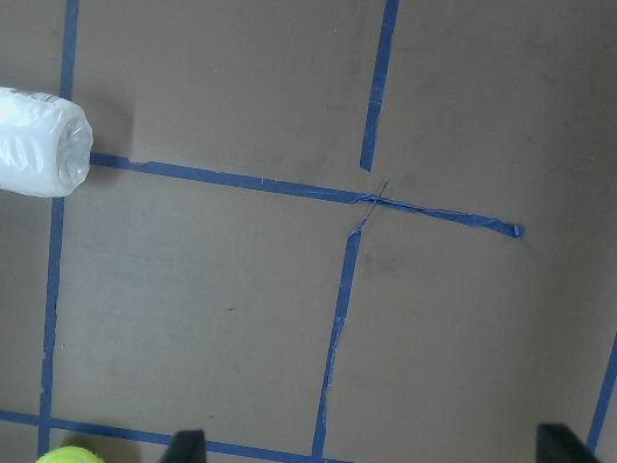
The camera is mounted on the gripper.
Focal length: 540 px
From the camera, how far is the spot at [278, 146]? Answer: 43.5 centimeters or so.
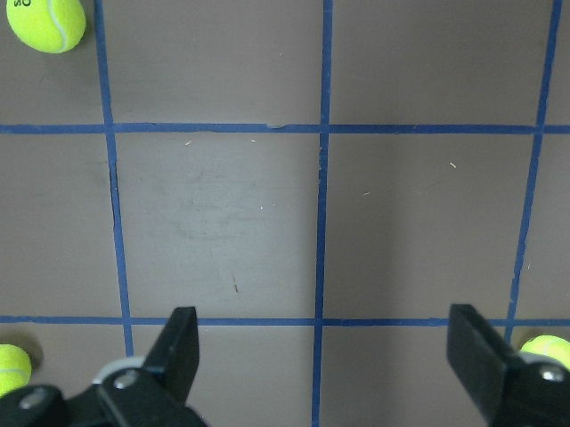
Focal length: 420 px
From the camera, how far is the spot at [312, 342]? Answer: 52.7 centimeters or so.
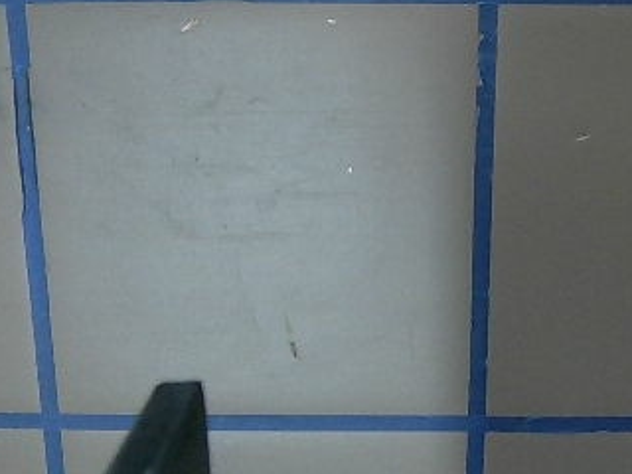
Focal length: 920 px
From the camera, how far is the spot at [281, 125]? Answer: 48.1 centimeters or so.
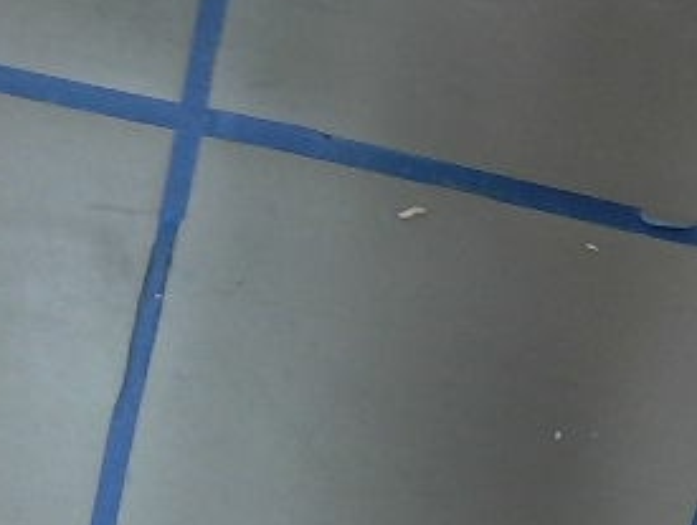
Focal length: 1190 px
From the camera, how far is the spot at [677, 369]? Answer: 46.8 centimeters or so.
